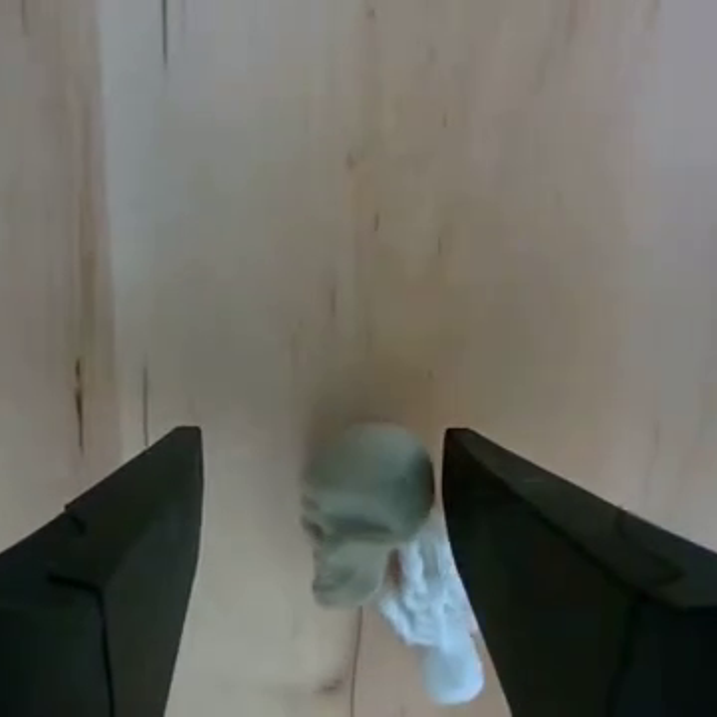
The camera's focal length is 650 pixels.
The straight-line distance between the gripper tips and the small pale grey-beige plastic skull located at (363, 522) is 0.01 m.
